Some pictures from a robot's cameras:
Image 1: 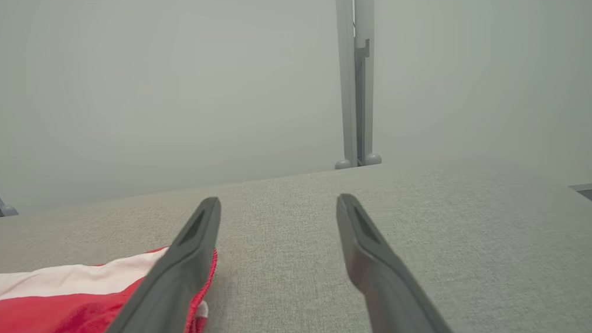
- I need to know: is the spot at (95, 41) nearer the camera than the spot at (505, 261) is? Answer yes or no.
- no
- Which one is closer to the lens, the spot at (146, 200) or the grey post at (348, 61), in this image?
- the spot at (146, 200)
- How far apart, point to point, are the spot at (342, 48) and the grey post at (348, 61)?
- ~1.2 inches
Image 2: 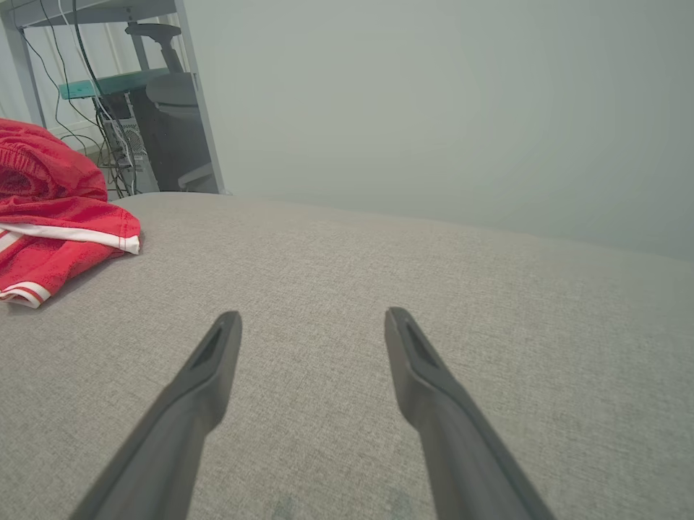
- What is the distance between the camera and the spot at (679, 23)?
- ~16.7 inches
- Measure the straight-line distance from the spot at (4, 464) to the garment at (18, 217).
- ~9.3 inches
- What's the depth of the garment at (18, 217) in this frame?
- ~11.7 inches
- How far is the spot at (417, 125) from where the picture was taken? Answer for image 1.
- ~26.9 inches
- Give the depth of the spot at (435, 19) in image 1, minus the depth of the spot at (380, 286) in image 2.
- 11.9 inches
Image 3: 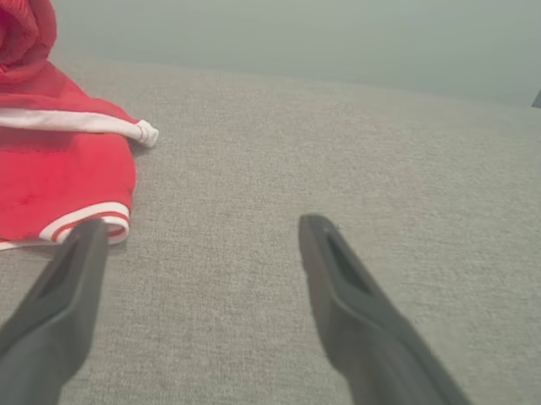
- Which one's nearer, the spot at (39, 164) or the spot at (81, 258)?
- the spot at (81, 258)
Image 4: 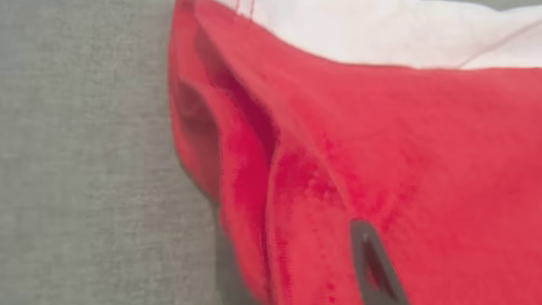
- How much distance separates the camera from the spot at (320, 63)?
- ~6.0 inches
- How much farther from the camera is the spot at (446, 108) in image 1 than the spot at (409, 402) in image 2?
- 22.8 inches
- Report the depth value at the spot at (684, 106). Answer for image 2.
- ~18.1 inches
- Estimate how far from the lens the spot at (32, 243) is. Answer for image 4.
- ~4.4 inches
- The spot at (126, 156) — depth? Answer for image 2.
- ~43.3 inches
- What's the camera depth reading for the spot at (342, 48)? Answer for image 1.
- ~23.3 inches
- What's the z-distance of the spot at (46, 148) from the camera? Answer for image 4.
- ~5.0 inches
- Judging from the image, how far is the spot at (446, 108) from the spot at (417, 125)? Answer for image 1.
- ~2.8 inches
